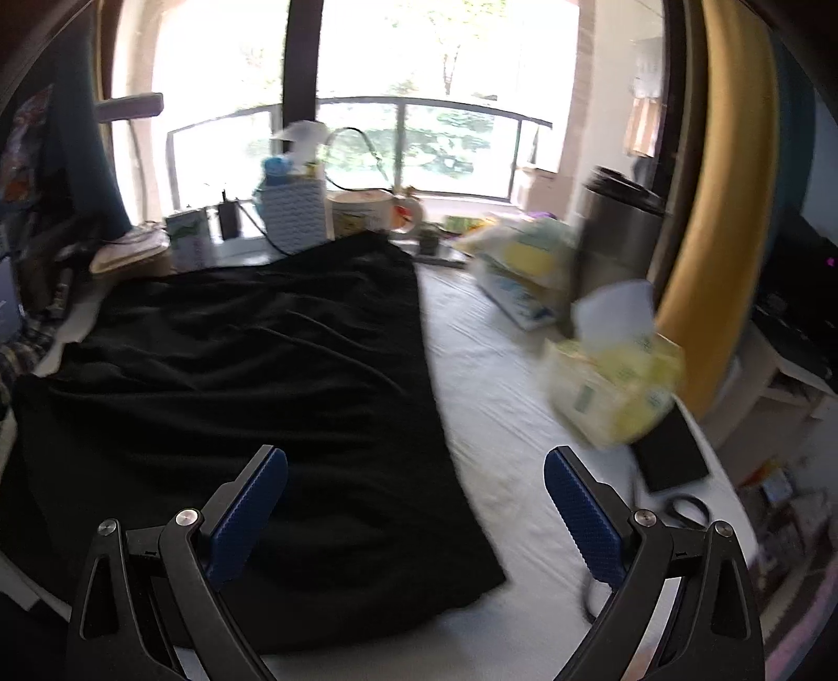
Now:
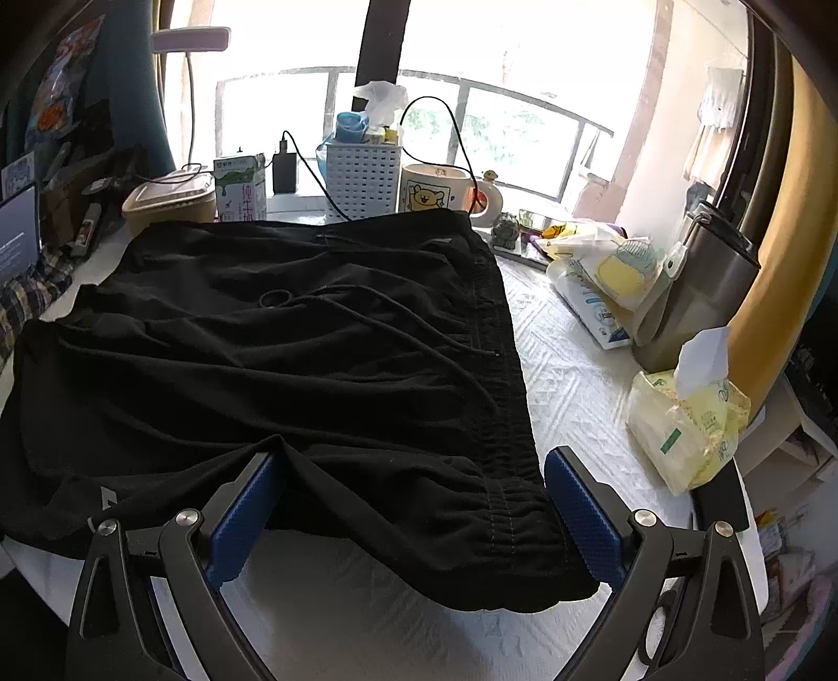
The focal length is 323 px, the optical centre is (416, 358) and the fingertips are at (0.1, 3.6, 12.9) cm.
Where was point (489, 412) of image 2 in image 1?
[398, 400]
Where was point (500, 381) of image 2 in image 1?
[408, 372]
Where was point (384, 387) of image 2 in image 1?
[308, 392]
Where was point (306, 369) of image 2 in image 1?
[249, 386]
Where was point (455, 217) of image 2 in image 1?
[374, 236]
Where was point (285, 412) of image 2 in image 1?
[234, 423]
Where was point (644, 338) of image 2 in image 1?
[563, 312]
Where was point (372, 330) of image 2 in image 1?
[297, 347]
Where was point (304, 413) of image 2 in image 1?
[247, 419]
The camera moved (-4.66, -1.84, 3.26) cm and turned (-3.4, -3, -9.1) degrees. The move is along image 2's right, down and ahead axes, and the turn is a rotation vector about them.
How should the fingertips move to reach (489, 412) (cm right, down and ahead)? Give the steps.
Same point in image 1: (398, 400)
Lens distortion: small
Corrected for the turn = (398, 400) rotated by (3.4, 3, 9.1) degrees = (410, 379)
Disparity in x = 410 - 489 = -79 px
Pixels from centre = 410 - 416 = -6 px
Depth = (focal length * move right - pixels from centre * move ahead) / disparity = (323 * (-4.66) - (-6) * 3.26) / (-79) = (-1505.18 - (-19.56)) / (-79) = -1485.62 / (-79) = 18.8 cm
Right of the camera = (x - centre x) * depth / focal length = (489 - 416) * 18.8 / 323 = 4.2 cm
Down from the camera = (y - centre y) * depth / focal length = (412 - 358) * 18.8 / 323 = 3.1 cm
From the fingertips = (right, down, depth) - fingertips = (4.2, 3.1, 18.8) - (0.1, 3.6, 12.9) = (4.1, -0.5, 5.9) cm
Would closing now pinch that exact spot? no
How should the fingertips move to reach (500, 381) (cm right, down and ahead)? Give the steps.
Same point in image 1: (408, 372)
Lens distortion: small
Corrected for the turn = (408, 372) rotated by (3.4, 3, 9.1) degrees = (424, 353)
Disparity in x = 424 - 500 = -76 px
Pixels from centre = 424 - 416 = 8 px
Depth = (focal length * move right - pixels from centre * move ahead) / disparity = (323 * (-4.66) - 8 * 3.26) / (-76) = (-1505.18 - 26.08) / (-76) = -1531.26 / (-76) = 20.1 cm
Right of the camera = (x - centre x) * depth / focal length = (500 - 416) * 20.1 / 323 = 5.2 cm
Down from the camera = (y - centre y) * depth / focal length = (381 - 358) * 20.1 / 323 = 1.4 cm
From the fingertips = (right, down, depth) - fingertips = (5.2, 1.4, 20.1) - (0.1, 3.6, 12.9) = (5.1, -2.2, 7.2) cm
Would closing now pinch that exact spot? no
